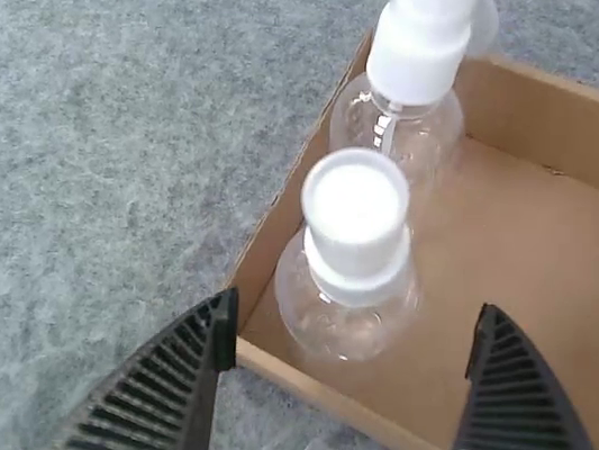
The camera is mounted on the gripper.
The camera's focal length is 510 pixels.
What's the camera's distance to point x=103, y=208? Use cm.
The estimated depth of point x=103, y=208 from the camera is 26.3 centimetres.

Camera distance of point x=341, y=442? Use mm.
From where the picture was taken, point x=341, y=442 is about 212 millimetres away.

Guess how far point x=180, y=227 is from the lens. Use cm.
The depth of point x=180, y=227 is 25.7 centimetres.

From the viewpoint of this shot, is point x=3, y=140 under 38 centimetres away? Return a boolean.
true

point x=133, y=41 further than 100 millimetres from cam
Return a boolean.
true

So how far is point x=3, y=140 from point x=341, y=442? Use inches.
Taking depth into account, point x=3, y=140 and point x=341, y=442 are 9.5 inches apart.

